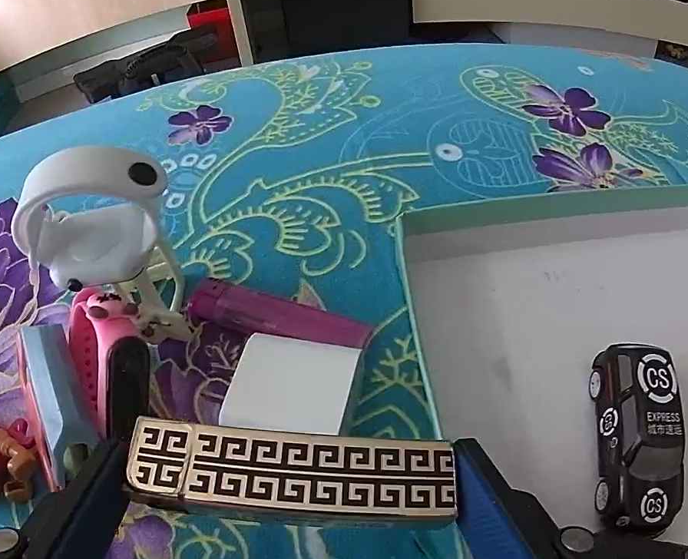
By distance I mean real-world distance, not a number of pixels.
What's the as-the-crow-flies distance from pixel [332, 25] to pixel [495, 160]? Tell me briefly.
Roughly 41.2 inches.
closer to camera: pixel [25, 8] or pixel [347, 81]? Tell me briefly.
Pixel [347, 81].
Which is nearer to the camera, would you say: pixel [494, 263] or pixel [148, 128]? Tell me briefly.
Should be pixel [494, 263].
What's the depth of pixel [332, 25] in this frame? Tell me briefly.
Close to 43.6 inches.
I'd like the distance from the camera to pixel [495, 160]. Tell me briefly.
10.0 inches or so.
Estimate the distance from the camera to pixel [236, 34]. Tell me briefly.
Estimated at 32.8 inches.
